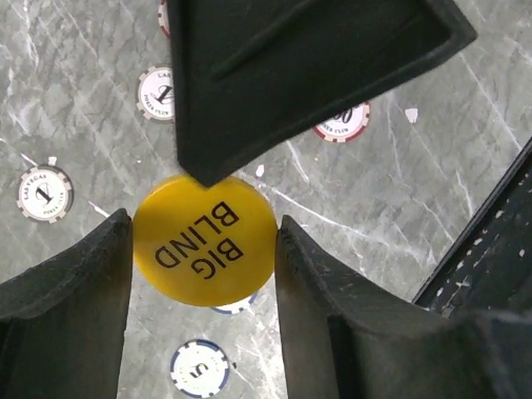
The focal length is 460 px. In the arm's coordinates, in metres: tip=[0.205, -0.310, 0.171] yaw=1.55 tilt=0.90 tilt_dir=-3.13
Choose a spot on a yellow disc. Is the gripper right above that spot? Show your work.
Yellow disc: at (204, 230)
Spot straight below the gripper: (208, 222)
Offset right in the image: about -0.001 m
Offset up in the image: about -0.002 m
Image right, in the arm's axes = (cos(yaw), sin(yaw)) = (cos(1.55), sin(1.55)) = (0.021, 1.000)
Image up, in the arm's axes = (-sin(yaw), cos(yaw)) = (-1.000, 0.021)
Move = offset right * image right + offset up * image up = -0.001 * (0.021, 1.000) + (-0.002) * (-1.000, 0.021) = (0.002, -0.001) m
Target = tip + move = (0.205, -0.310) + (0.002, -0.001) = (0.207, -0.311) m
Length of the move = sqrt(0.002^2 + (-0.001)^2) = 0.002 m
Lined up (within 0.02 m)? 0.002 < 0.02, so yes
